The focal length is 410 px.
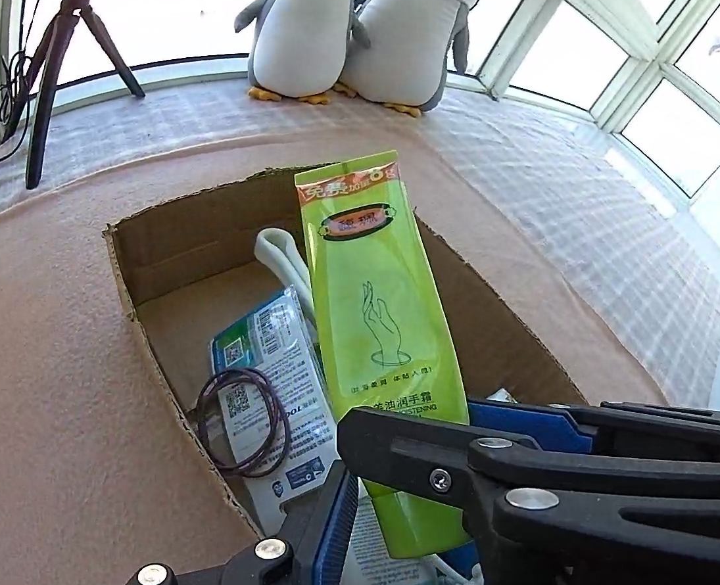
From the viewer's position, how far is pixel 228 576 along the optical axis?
0.205ft

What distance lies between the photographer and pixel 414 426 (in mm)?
89

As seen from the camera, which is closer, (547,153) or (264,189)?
(264,189)

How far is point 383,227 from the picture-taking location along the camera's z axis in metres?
0.148

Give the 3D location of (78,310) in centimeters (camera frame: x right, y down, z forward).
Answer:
(-17.7, 0.2, 21.0)

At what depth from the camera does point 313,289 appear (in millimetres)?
145

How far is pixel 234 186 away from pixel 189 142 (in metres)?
0.188

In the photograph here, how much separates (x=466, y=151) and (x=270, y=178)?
36.9 centimetres

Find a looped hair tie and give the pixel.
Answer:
(241, 421)

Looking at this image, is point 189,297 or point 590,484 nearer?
point 590,484

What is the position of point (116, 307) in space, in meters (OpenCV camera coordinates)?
(-0.152, 0.002, 0.220)

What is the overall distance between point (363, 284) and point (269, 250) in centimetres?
10.9

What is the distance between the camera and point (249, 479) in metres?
0.167

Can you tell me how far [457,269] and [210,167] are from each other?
0.777 ft

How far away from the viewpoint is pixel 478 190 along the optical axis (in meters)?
0.449

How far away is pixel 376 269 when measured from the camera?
0.459ft

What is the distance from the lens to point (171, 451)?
17.6 cm

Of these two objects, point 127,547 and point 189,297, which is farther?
point 189,297
